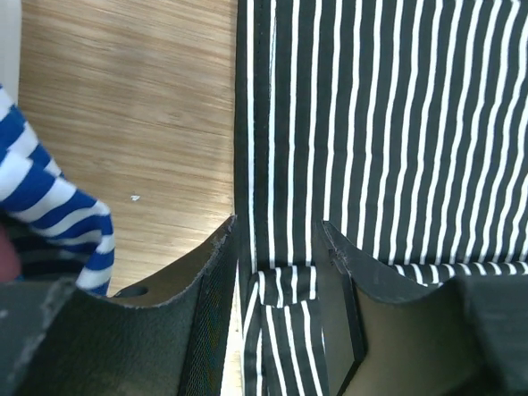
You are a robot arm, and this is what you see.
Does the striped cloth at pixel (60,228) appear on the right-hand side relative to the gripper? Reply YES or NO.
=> NO
